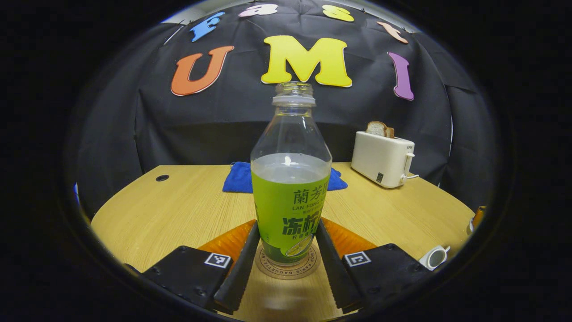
1. Now determine: the bottle or the round cork coaster, which is farther from the camera?
I'd go with the round cork coaster.
2. Find the depth of the green label.
The depth is 86 mm.
3. Grasp planning: width of the bottle?
Around 52 mm across.
4. Find the real distance, not the image one, between the round cork coaster at column 298, row 271 and the bottle at column 291, row 157.
My estimate is 152 mm.
